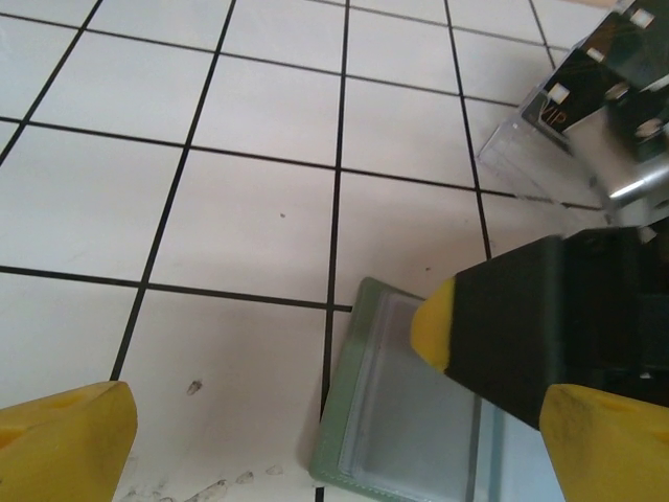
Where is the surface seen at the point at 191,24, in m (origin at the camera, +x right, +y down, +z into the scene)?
(-0.114, -0.185, 0.331)

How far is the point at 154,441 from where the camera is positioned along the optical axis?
0.595 feet

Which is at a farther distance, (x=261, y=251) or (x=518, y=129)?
(x=518, y=129)

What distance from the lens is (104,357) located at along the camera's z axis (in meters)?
0.20

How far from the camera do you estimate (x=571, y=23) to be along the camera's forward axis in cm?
43.4

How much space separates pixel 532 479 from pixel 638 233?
0.461ft

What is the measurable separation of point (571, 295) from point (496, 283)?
22 millimetres

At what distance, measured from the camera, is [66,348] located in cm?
19.5

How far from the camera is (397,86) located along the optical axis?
33.4 centimetres

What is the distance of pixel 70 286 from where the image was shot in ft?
0.69

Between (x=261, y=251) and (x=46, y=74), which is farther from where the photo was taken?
(x=46, y=74)

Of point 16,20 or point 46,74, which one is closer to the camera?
point 46,74

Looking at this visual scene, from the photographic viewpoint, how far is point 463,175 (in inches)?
11.63

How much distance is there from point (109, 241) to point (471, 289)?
0.626ft

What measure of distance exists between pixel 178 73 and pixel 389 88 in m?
0.16

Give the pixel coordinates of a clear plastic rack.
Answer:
(545, 158)

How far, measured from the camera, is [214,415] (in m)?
0.19

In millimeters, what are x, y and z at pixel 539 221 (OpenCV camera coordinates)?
(143, -22, 285)
